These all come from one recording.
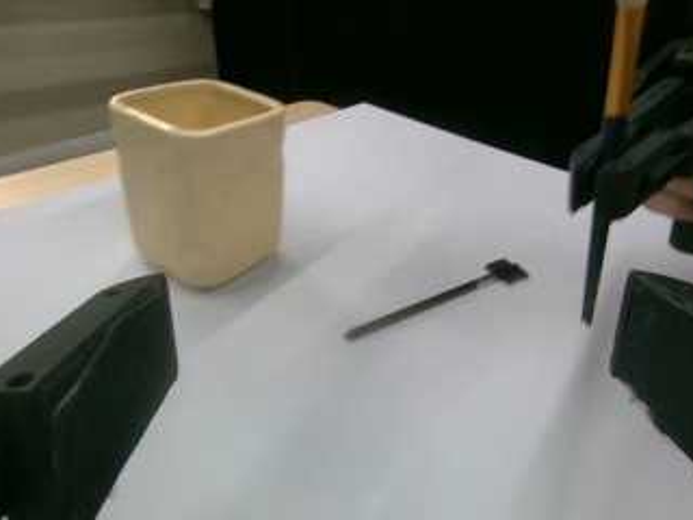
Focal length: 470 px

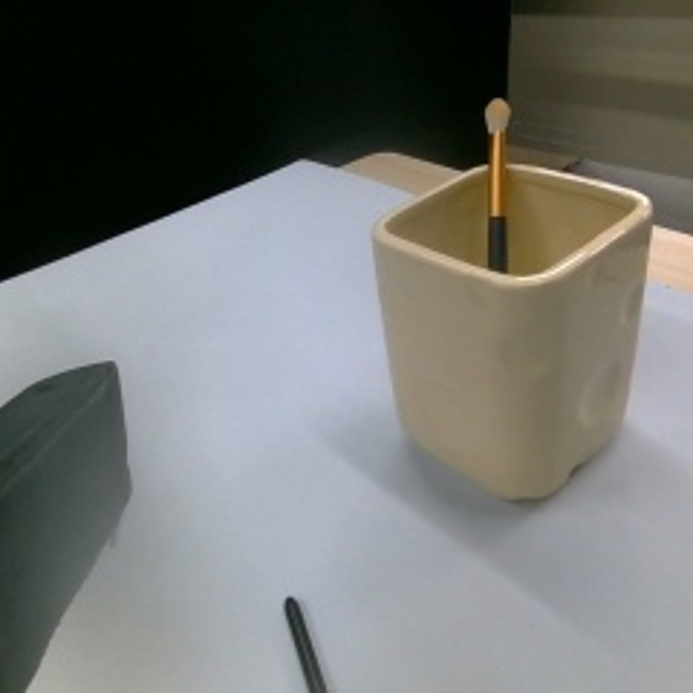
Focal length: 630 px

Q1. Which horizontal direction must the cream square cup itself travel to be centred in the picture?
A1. left

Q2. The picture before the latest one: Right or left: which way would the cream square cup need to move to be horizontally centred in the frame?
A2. right

